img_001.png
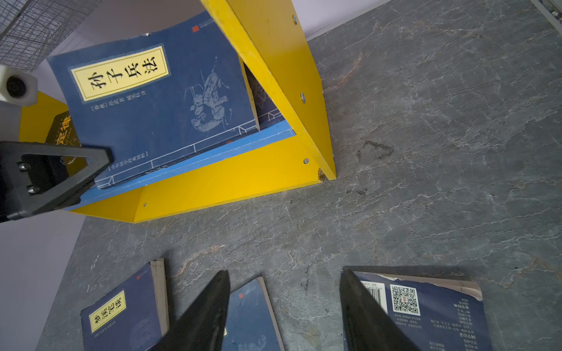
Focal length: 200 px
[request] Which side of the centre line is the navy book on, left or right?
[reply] Left.
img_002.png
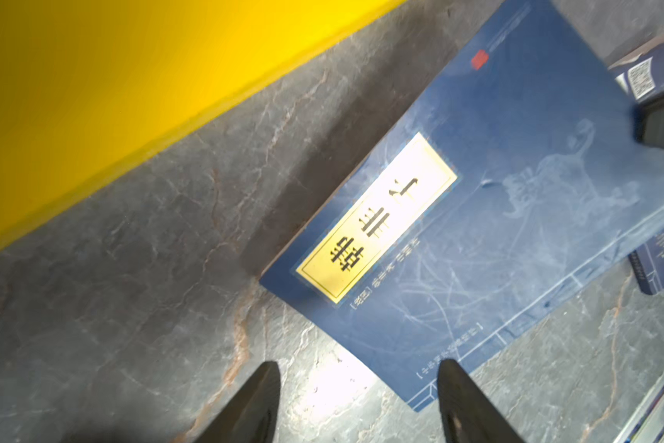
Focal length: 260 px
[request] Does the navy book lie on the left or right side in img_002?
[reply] Right.
